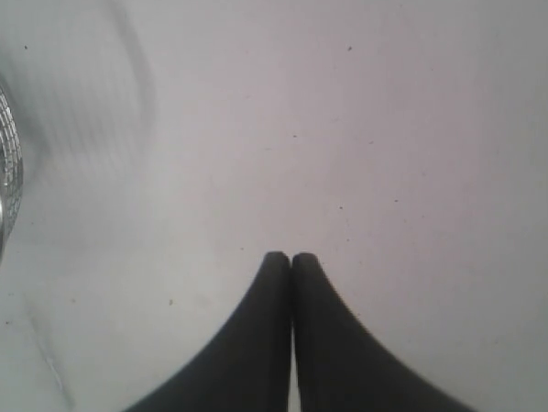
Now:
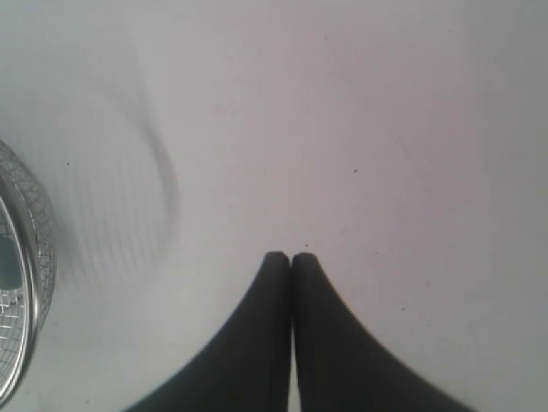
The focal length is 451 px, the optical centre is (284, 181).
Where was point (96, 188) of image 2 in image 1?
[59, 72]
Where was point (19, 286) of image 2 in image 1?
out of view
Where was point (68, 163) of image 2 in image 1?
[24, 43]
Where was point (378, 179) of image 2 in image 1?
[380, 54]
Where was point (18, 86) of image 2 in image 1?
out of view
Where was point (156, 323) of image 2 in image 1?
[137, 220]
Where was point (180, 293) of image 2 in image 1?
[161, 188]
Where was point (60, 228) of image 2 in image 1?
[23, 119]
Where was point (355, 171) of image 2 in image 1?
[353, 45]
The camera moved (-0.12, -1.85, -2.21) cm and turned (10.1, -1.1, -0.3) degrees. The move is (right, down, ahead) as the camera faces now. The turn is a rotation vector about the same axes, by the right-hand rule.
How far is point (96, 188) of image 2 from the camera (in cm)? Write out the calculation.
Same point in image 1: (59, 72)
Lens distortion: small
Without the rotation = (59, 72) rotated by (-10.1, 1.1, 0.3) degrees = (76, 153)
Shift in y = 153 − 188 = -35 px
Pixels from centre = 153 − 181 = -28 px
Depth = (focal length × move down − pixels from centre × move ahead) / shift = (451 × (-1.85) − (-28) × (-2.21)) / (-35) = (-834.35 − 61.88) / (-35) = -896.23 / (-35) = 25.6 cm
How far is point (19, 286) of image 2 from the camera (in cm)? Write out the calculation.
Same point in image 1: out of view, so can't triangulate
Estimated depth ≈ 26.6 cm
